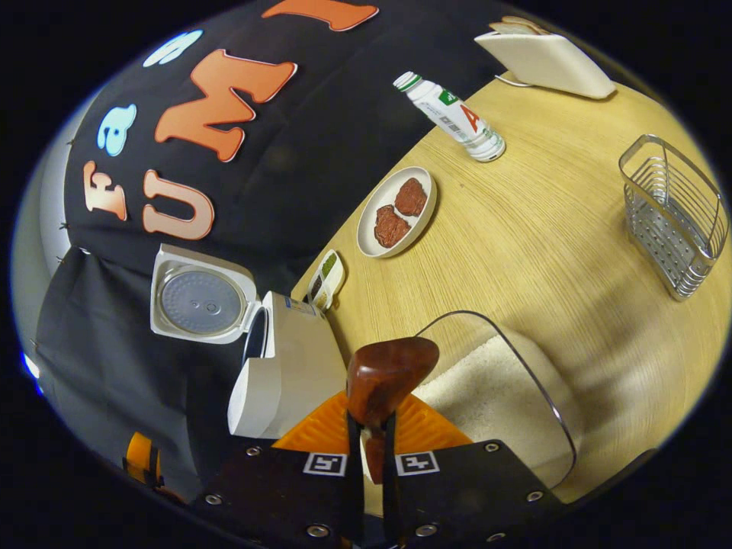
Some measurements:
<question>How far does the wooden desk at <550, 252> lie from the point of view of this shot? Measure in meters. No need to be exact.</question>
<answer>Maybe 0.19m.</answer>
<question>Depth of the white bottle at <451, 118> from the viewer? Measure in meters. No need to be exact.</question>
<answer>The white bottle at <451, 118> sits about 0.23m away.</answer>
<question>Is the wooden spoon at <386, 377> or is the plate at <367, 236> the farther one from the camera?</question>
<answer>The plate is the farther one.</answer>
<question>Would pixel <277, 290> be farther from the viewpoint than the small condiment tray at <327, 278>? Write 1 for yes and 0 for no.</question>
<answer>1</answer>
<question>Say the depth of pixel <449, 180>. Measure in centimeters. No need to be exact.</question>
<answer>The depth is 36cm.</answer>
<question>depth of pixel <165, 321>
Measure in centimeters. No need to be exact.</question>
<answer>39cm from the camera.</answer>
